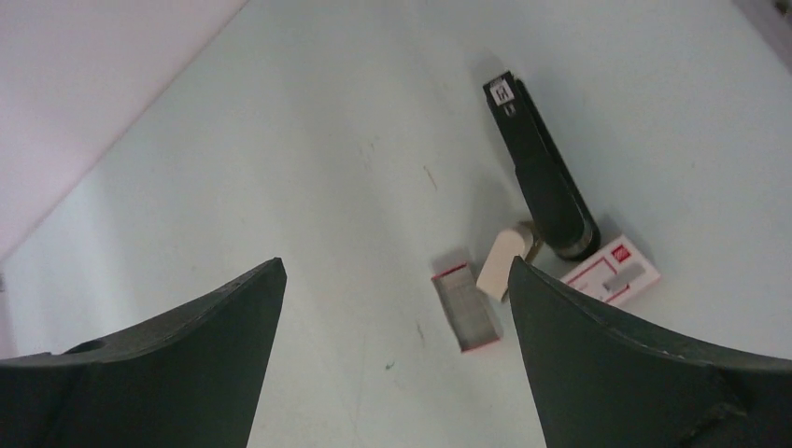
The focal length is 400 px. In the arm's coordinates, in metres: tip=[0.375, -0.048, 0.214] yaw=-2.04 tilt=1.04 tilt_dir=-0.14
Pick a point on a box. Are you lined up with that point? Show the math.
Box: at (617, 273)
Where the gripper would land, going straight down: (514, 259)
Error right in the picture ≈ 0.074 m
Error up in the picture ≈ -0.009 m
Picture right, in the arm's axes = (cos(yaw), sin(yaw)) = (cos(-2.04), sin(-2.04)) = (-0.452, -0.892)
Picture up, in the arm's axes = (-sin(yaw), cos(yaw)) = (0.892, -0.452)
Move = error right × picture right + error up × picture up = 0.074 × (-0.452, -0.892) + (-0.009) × (0.892, -0.452) = (-0.041, -0.062) m
New position = tip + move = (0.375, -0.048) + (-0.041, -0.062) = (0.334, -0.110) m
Distance to move = √((-0.041)² + (-0.062)²) = 0.074 m
Lined up (within 0.02 m)? 0.074 ≥ 0.02, so no
